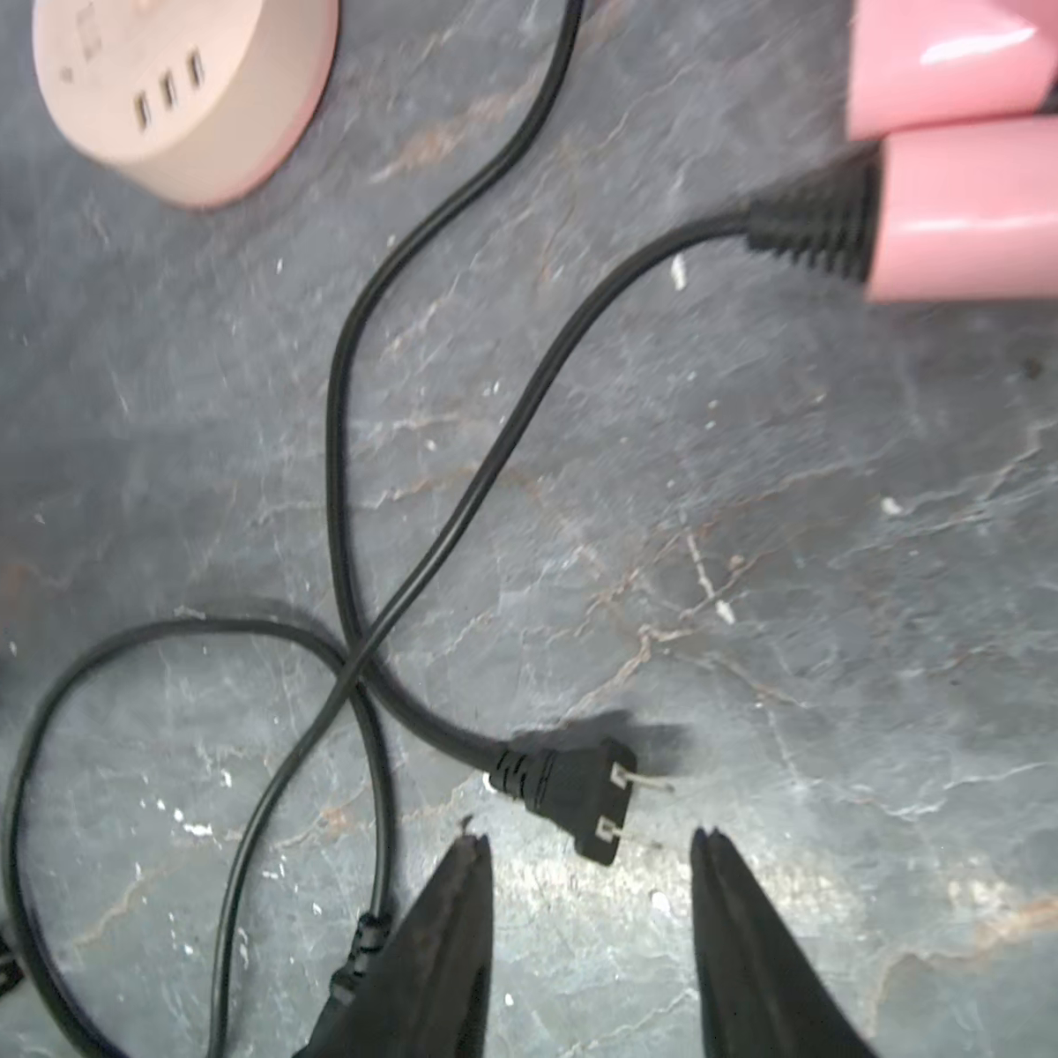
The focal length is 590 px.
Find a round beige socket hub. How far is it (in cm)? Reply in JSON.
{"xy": [182, 85], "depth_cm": 18.7}
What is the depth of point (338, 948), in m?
0.197
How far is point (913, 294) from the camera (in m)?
0.133
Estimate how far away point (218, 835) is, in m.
0.214
